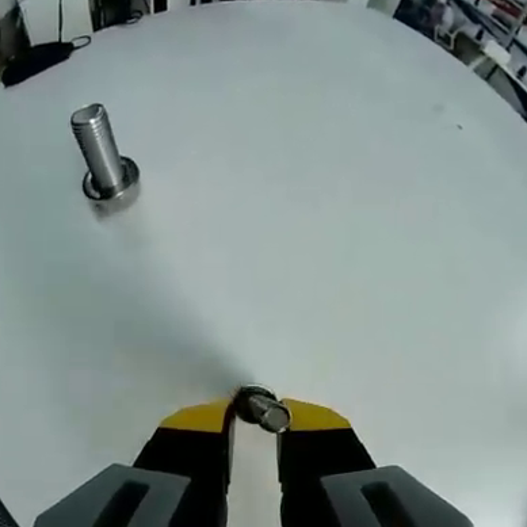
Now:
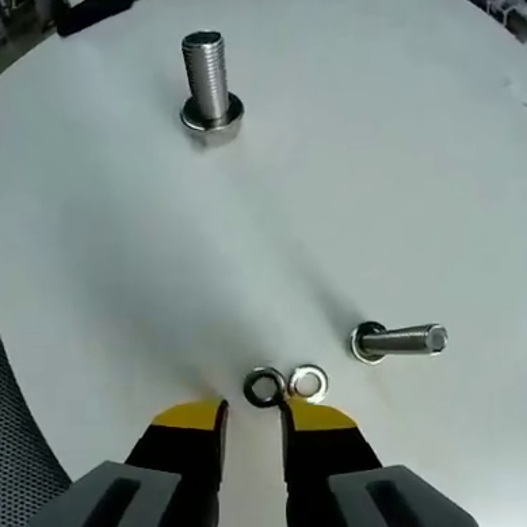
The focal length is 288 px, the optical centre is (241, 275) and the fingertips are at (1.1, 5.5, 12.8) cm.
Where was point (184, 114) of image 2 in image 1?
[86, 183]
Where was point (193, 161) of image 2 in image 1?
[96, 227]
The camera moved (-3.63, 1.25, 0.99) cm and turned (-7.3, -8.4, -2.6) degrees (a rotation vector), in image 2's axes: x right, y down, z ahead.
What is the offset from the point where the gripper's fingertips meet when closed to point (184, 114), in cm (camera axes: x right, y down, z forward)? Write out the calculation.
Same point in image 1: (86, 183)
Lens distortion: too large to triangulate
Depth ≈ 14.5 cm
Right of the camera ≈ -3.3 cm
Down from the camera ≈ -9.3 cm
Offset = (right, down, depth) − fingertips = (-3.3, -9.3, 14.5) − (1.1, 5.5, 12.8) = (-4.4, -14.8, 1.7) cm
Would the fingertips close on that exact spot? no
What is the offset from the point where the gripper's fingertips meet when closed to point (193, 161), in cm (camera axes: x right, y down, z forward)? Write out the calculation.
Same point in image 1: (96, 227)
Lens distortion: too large to triangulate
Depth ≈ 15.6 cm
Right of the camera ≈ -2.8 cm
Down from the camera ≈ -6.6 cm
Offset = (right, down, depth) − fingertips = (-2.8, -6.6, 15.6) − (1.1, 5.5, 12.8) = (-3.9, -12.1, 2.8) cm
Would the fingertips close on that exact spot? no
